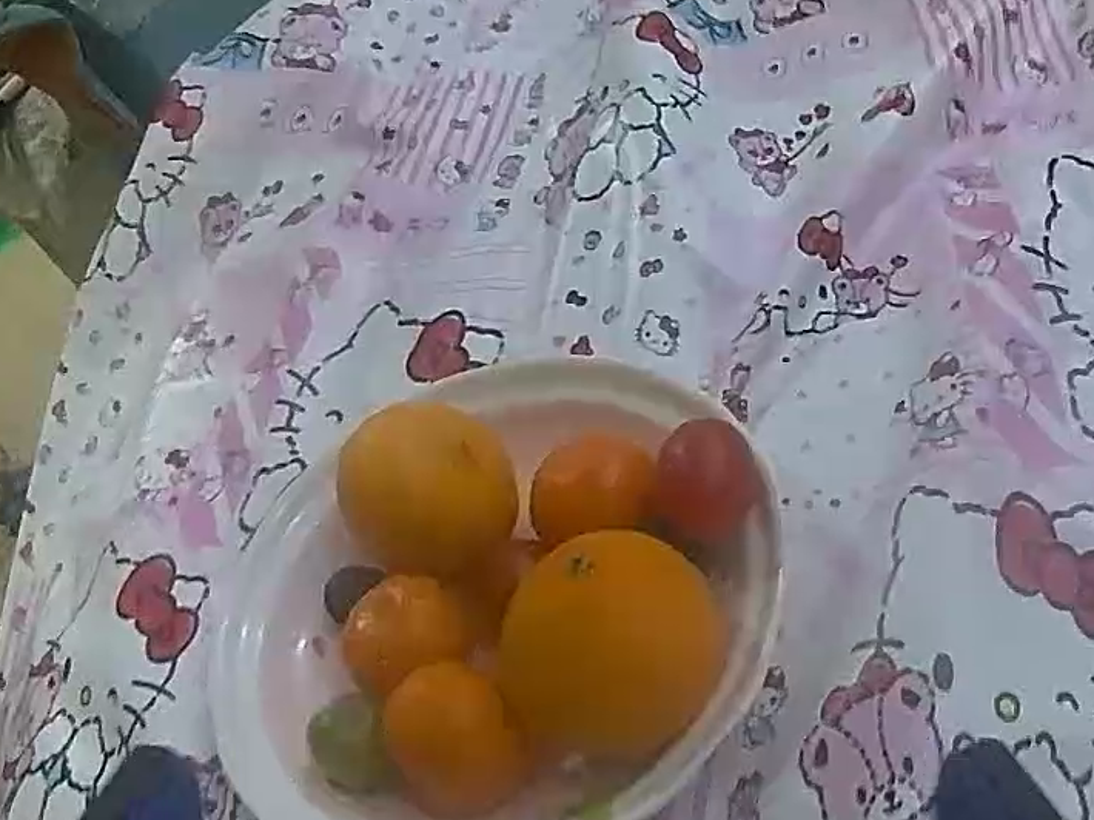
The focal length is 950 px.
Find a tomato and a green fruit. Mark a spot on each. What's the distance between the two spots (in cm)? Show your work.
Tomato: pixel (703, 463), depth ≈ 27.6 cm
Green fruit: pixel (344, 734), depth ≈ 27.8 cm
Offset in the image plane ≈ 13.5 cm
Depth offset = 27.8 − 27.6 = 0.2 cm
Total distance = √(offset in the image plane² + depth offset²) = √(13.5² + 0.2²) = 13.5 cm
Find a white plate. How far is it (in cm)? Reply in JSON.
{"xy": [276, 672], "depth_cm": 32.0}
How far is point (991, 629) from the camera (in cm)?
23.5
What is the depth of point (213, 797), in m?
0.298
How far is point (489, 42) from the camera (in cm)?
54.0
